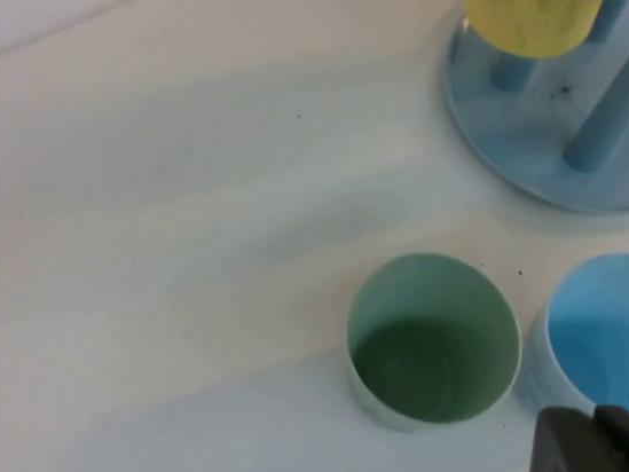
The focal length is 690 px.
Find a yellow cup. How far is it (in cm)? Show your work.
Position in the image: (521, 28)
Edges: (474, 28), (590, 28)
Size in the image = 590 - 474 = 116 px
Actual size ≈ 6.1 cm
Depth = focal length * actual size / size in the image = 690 * 6.1 / 116 = 36.3 cm
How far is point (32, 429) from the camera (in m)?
0.37
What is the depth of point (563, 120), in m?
0.44
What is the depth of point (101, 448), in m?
0.36
